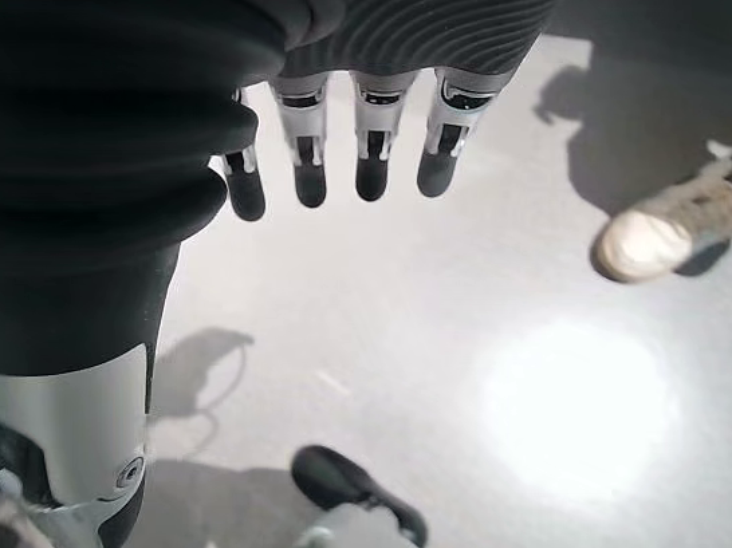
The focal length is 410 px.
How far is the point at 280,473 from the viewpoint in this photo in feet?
1.918

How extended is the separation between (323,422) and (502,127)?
544 mm

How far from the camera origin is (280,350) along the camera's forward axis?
63.0 cm

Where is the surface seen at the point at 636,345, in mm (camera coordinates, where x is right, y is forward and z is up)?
(358, 572, -94)

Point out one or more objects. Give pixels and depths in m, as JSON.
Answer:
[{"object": "bare floor", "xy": [563, 389], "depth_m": 0.569}]

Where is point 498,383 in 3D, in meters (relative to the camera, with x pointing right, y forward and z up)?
(0.180, 0.581, -0.151)

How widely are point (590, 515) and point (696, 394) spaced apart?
20.4 centimetres

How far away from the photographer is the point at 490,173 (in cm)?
66.4

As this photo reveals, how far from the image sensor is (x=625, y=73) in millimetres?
684

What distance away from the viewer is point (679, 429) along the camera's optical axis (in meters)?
0.540

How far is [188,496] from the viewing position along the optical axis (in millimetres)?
590

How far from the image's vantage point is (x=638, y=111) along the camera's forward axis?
2.176 feet

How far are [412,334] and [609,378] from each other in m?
0.261

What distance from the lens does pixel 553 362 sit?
1.900 ft

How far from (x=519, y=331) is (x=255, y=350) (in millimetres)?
392
